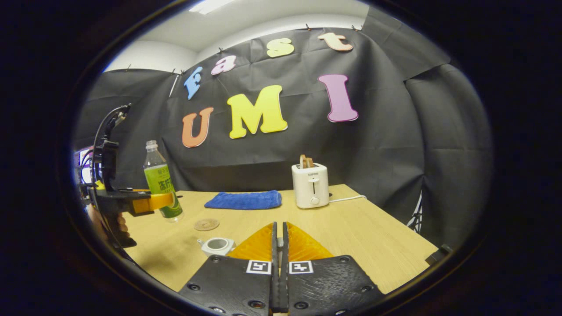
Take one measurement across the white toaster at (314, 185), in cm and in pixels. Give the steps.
Physical span ≈ 12.7 cm
Edges: (293, 187), (328, 184)
Span in the image = sqrt((328 - 293)^2 + (187 - 184)^2) = 35 px
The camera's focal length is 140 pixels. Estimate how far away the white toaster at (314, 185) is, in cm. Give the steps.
Depth = focal length * physical span / span in the image = 140 * 12.7 / 35 = 50.8 cm
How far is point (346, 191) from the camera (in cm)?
60.2
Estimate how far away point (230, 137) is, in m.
0.797
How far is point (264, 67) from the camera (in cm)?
74.5
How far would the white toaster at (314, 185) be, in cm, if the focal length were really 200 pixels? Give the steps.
Depth = focal length * physical span / span in the image = 200 * 12.7 / 35 = 72.6 cm
